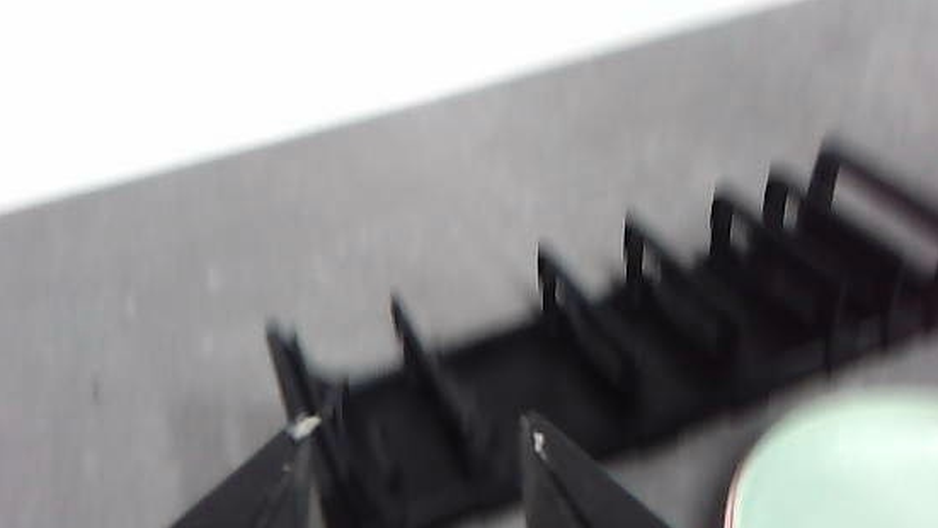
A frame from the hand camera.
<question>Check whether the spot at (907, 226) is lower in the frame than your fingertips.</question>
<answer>No.</answer>
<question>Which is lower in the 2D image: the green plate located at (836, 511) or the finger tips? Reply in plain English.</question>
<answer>The green plate located at (836, 511) is lower in the 2D image.</answer>
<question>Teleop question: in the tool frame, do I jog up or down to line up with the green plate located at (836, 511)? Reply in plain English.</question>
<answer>For pointing at the green plate located at (836, 511), the required vertical shift in the tool frame is down.</answer>
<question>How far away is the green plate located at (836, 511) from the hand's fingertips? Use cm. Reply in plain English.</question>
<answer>Straight-line range from the fingertips to the green plate located at (836, 511): 36.5 cm.</answer>
